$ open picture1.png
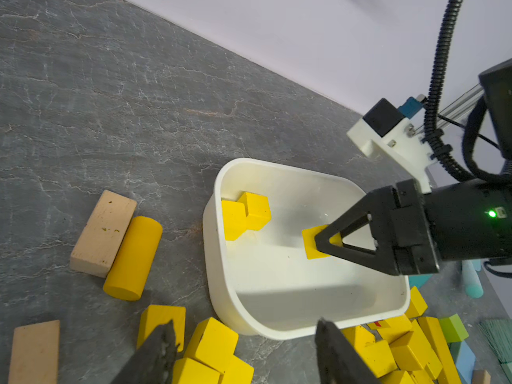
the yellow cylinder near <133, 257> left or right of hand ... Left.
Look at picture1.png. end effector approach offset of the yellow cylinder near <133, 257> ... 10.6 cm.
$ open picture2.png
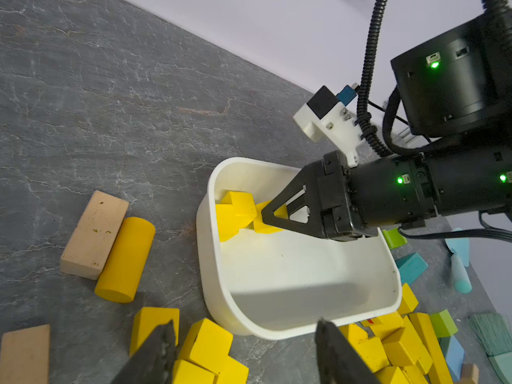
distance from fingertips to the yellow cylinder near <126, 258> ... 14.8 cm.
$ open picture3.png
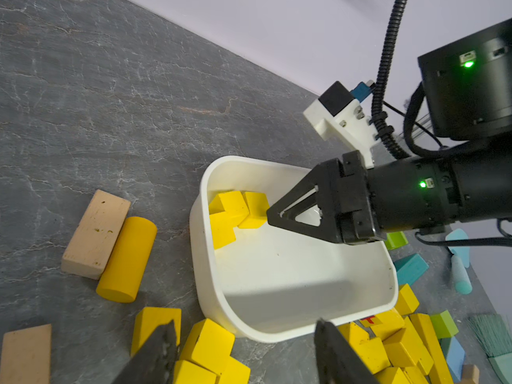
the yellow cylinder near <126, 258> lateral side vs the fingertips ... Left.
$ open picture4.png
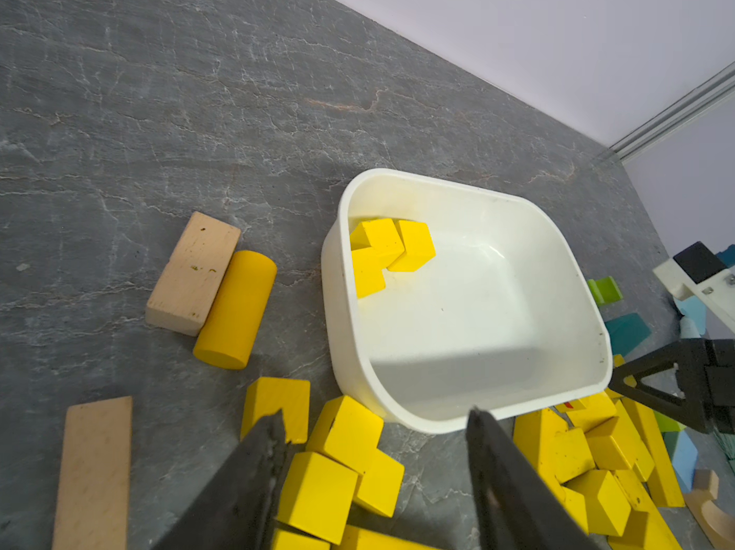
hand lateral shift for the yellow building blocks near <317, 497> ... 2.5 cm left.
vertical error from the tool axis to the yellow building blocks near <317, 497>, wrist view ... 10.3 cm down.
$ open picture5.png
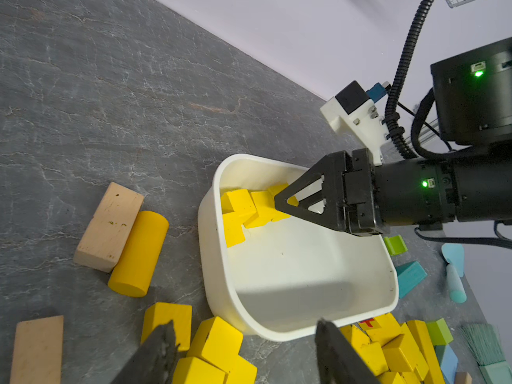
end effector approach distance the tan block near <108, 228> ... 10.6 cm.
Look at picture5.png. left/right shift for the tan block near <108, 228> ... 10.1 cm left.
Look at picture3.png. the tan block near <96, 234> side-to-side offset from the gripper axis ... 11.1 cm left.
